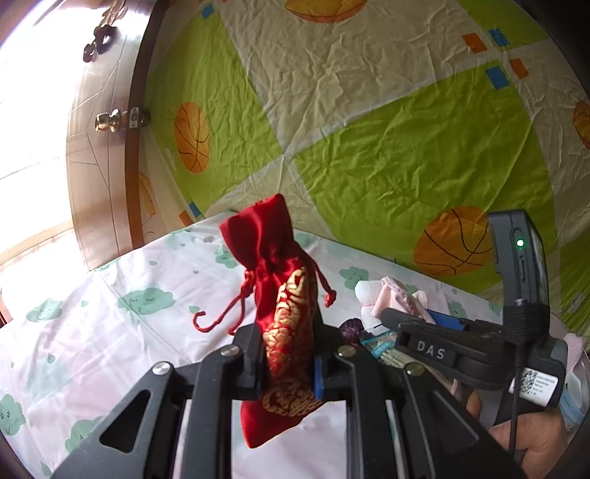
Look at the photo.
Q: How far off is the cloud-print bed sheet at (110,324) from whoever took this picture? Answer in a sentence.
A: The depth is 16.5 cm.
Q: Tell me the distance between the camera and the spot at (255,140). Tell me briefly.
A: Around 35.8 cm.
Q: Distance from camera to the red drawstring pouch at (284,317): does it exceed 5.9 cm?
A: Yes.
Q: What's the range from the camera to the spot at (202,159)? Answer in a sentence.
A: I'd say 43.7 cm.
